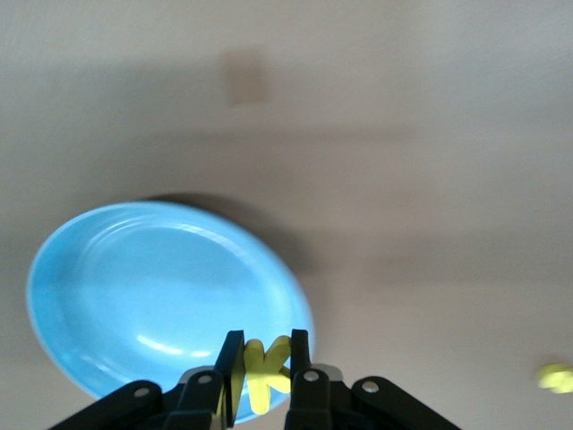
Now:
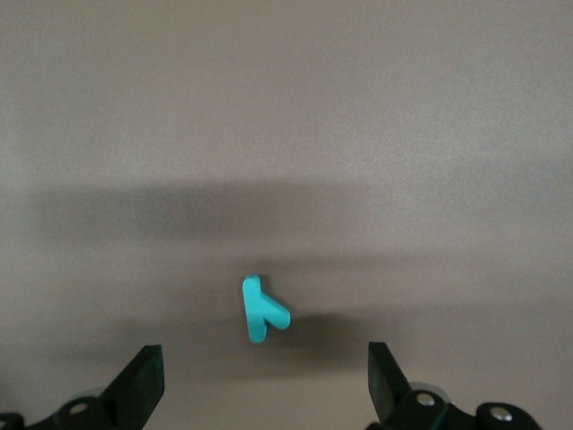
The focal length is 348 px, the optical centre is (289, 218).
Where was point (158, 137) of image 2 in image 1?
out of view
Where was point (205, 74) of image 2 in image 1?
out of view
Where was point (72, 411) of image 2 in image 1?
on the gripper
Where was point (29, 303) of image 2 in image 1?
[393, 105]
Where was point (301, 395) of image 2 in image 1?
out of view
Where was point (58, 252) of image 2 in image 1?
[439, 49]
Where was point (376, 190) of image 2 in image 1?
out of view
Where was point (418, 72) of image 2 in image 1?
out of view
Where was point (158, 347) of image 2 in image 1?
on the gripper
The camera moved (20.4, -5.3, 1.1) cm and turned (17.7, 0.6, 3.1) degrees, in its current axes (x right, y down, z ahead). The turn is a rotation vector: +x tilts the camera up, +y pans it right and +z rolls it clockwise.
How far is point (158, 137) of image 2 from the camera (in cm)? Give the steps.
Same point in image 1: out of view, so can't triangulate
Depth ≈ 18.3 cm
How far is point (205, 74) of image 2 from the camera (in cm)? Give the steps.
Same point in image 1: out of view, so can't triangulate
Depth ≈ 17.8 cm
